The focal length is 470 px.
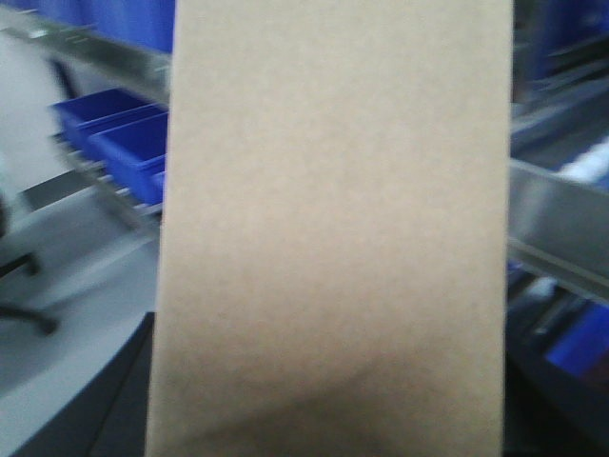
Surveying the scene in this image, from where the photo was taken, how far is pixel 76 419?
69 mm

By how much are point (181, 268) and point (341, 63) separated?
0.04 metres

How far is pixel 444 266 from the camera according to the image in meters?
0.08

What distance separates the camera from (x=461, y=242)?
3.17 inches

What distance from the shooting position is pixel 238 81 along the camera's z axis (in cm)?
8.2

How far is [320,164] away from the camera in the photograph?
80mm

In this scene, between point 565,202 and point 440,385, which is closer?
point 440,385

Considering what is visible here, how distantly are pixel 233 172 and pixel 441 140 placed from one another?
0.117 ft

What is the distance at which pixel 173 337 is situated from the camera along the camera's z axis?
8.0 cm

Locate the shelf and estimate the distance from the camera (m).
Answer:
[561, 229], 0.438 m

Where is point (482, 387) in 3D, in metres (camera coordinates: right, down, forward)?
(0.030, 0.029, 0.079)

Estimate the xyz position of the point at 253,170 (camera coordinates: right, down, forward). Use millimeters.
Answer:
(-9, -7, 81)

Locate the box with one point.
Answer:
(328, 219)

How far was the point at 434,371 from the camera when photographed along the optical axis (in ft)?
0.26

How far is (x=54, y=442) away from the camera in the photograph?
6.4cm

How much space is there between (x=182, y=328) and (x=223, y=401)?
14mm

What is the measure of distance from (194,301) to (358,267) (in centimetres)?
2.8

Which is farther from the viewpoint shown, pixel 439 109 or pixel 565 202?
pixel 565 202
